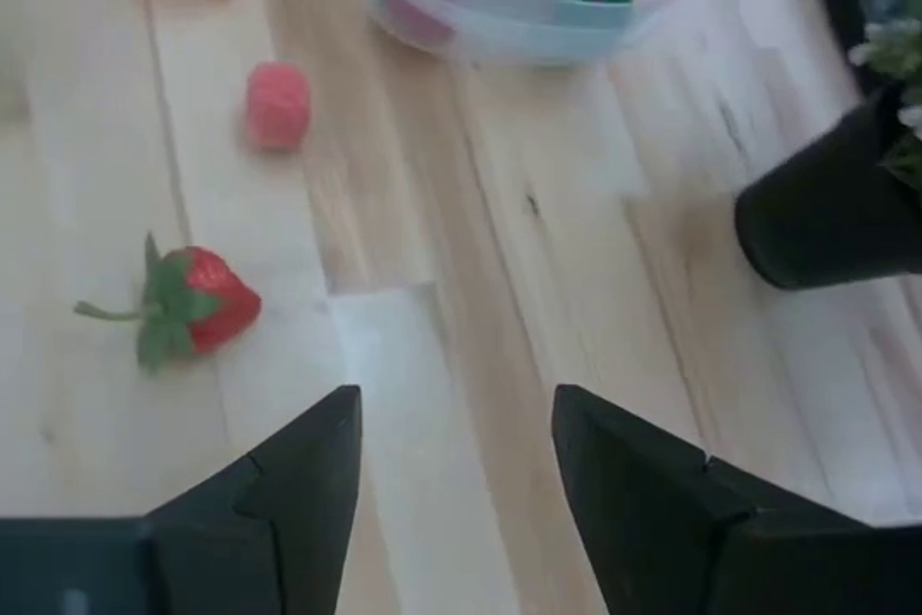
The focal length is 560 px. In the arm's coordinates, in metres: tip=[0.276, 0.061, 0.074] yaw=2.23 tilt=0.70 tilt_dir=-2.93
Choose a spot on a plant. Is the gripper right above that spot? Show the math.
Plant: at (904, 52)
Where the gripper would land: (344, 428)
Offset right in the picture ~ 0.159 m
Offset up in the picture ~ 0.120 m
Picture right, in the arm's axes = (cos(yaw), sin(yaw)) = (cos(2.23), sin(2.23)) = (-0.612, 0.790)
Picture up, in the arm's axes = (-sin(yaw), cos(yaw)) = (-0.790, -0.612)
Move = offset right * picture right + offset up * picture up = 0.159 * (-0.612, 0.790) + 0.120 * (-0.790, -0.612) = (-0.192, 0.052) m
New position = tip + move = (0.276, 0.061) + (-0.192, 0.052) = (0.084, 0.113) m
Distance to move = sqrt((-0.192)**2 + 0.052**2) = 0.199 m
Lined up (within 0.02 m)? 0.199 >= 0.02, so no
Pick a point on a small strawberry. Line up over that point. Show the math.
Small strawberry: at (202, 306)
Where the gripper would land: (344, 428)
Offset right in the picture ~ -0.050 m
Offset up in the picture ~ 0.031 m
Picture right, in the arm's axes = (cos(yaw), sin(yaw)) = (cos(2.23), sin(2.23)) = (-0.612, 0.790)
Picture up, in the arm's axes = (-sin(yaw), cos(yaw)) = (-0.790, -0.612)
Move = offset right * picture right + offset up * picture up = -0.050 * (-0.612, 0.790) + 0.031 * (-0.790, -0.612) = (0.006, -0.058) m
New position = tip + move = (0.276, 0.061) + (0.006, -0.058) = (0.282, 0.003) m
Distance to move = sqrt(0.006**2 + (-0.058)**2) = 0.058 m
Already lined up (within 0.02 m)? 0.058 >= 0.02, so no
